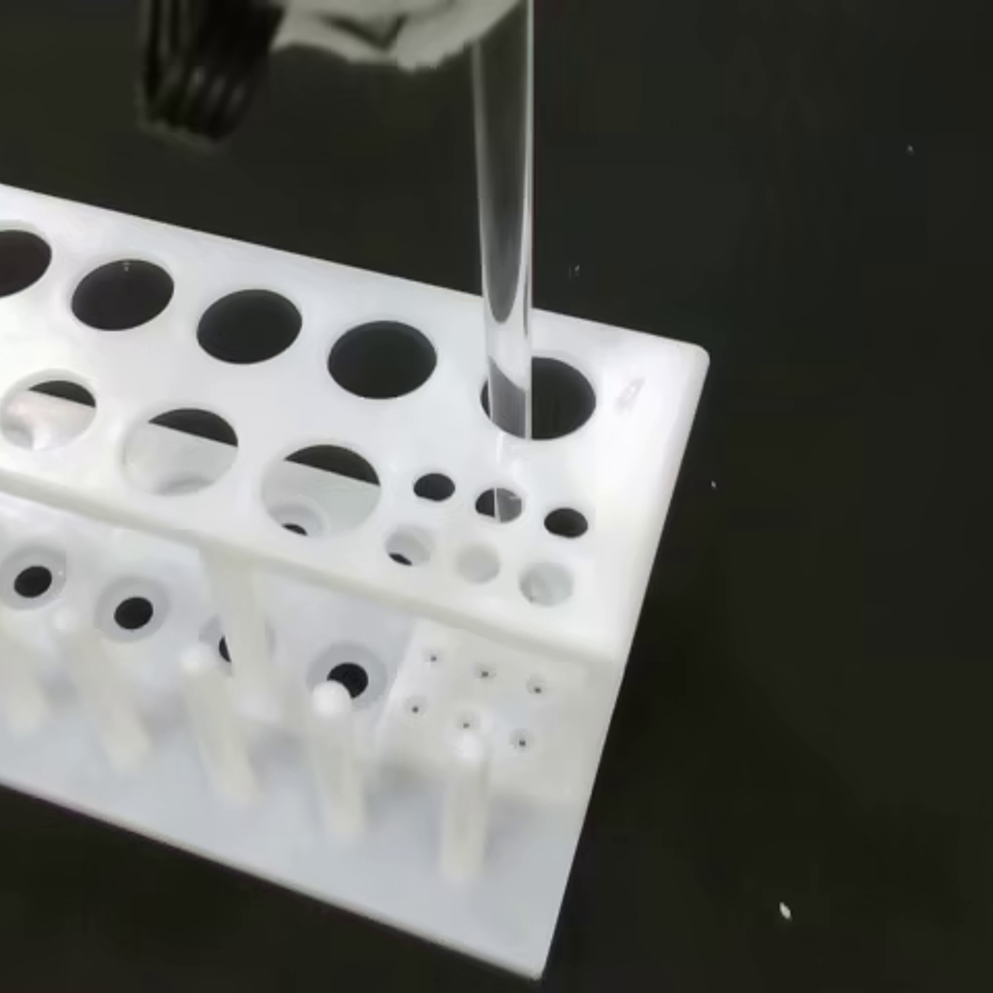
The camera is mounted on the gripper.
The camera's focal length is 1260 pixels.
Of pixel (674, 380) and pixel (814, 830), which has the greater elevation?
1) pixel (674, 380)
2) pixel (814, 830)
1
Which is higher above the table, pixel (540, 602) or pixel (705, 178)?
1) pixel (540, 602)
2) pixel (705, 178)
1
